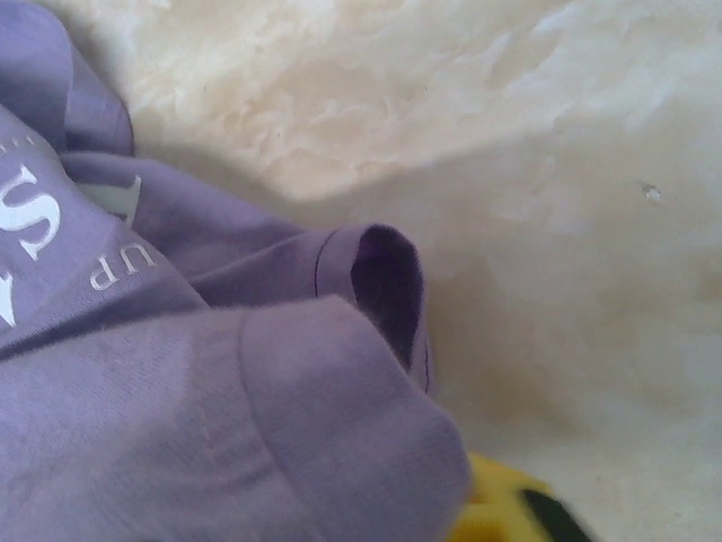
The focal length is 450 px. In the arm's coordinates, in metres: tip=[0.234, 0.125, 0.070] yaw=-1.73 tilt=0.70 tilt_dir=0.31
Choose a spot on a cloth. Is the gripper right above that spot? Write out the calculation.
Cloth: at (214, 360)
Where the gripper would land: (427, 406)
Error right in the picture ~ -0.020 m
Error up in the picture ~ 0.018 m
Picture right, in the arm's axes = (cos(yaw), sin(yaw)) = (cos(-1.73), sin(-1.73)) = (-0.159, -0.987)
Picture up, in the arm's axes = (-sin(yaw), cos(yaw)) = (0.987, -0.159)
Move = error right * picture right + error up * picture up = -0.020 * (-0.159, -0.987) + 0.018 * (0.987, -0.159) = (0.021, 0.017) m
Goal = tip + move = (0.234, 0.125) + (0.021, 0.017) = (0.255, 0.142) m
Length of the move = sqrt(0.021**2 + 0.017**2) = 0.027 m
Lined up (within 0.02 m)? 0.027 >= 0.02, so no
